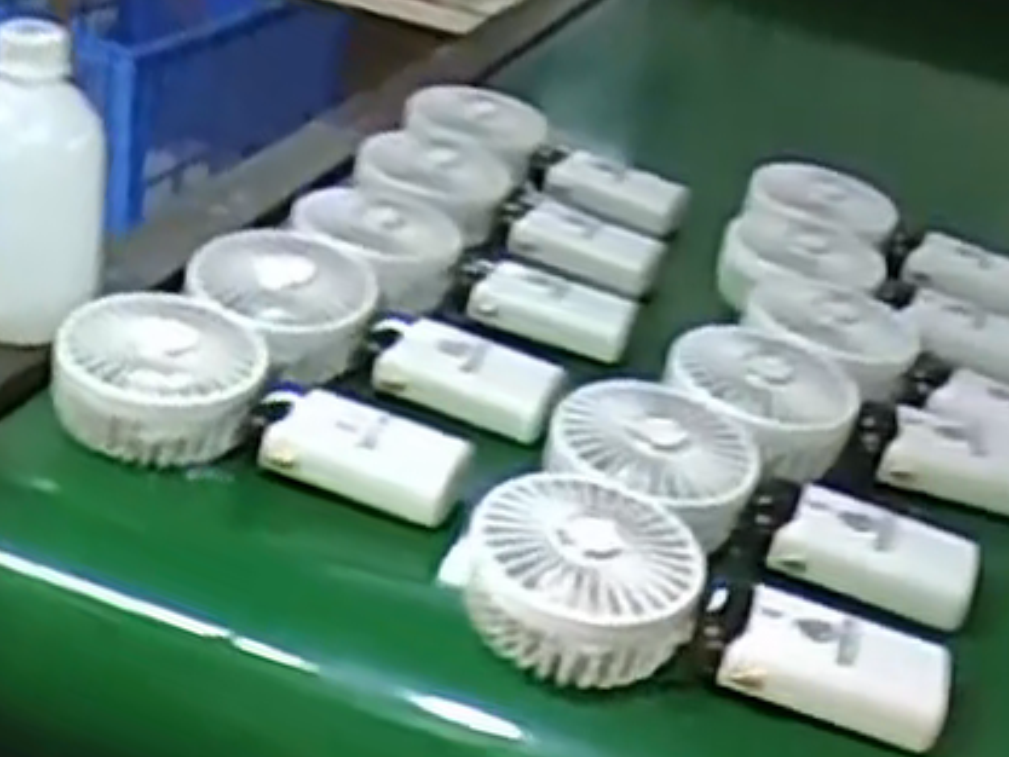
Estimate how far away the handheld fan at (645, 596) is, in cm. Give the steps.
Endpoints: (469, 522), (926, 752)
True size ≈ 19.8 cm
Size in the image = √((926 - 469)² + (752 - 522)²) = 512 px
Focal length ≈ 1640 px
Depth = focal length × true size / size in the image = 1640 × 19.8 / 512 = 63.4 cm
